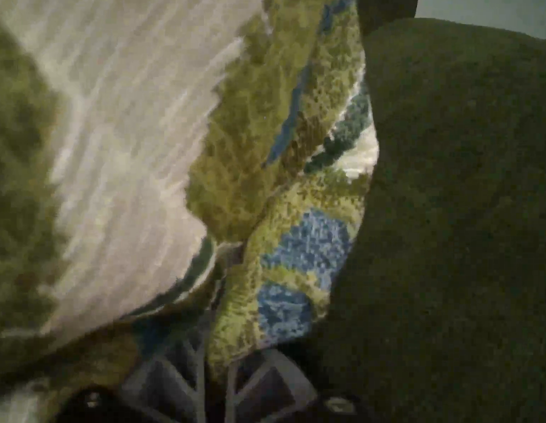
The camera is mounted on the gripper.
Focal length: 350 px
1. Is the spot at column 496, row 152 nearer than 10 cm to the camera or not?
nope
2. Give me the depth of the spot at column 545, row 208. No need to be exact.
12 cm
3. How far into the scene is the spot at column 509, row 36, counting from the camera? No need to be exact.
22 cm
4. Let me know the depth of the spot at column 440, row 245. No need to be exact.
13 cm
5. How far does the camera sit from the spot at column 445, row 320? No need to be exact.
12 cm
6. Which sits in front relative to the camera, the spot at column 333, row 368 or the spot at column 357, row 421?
the spot at column 357, row 421
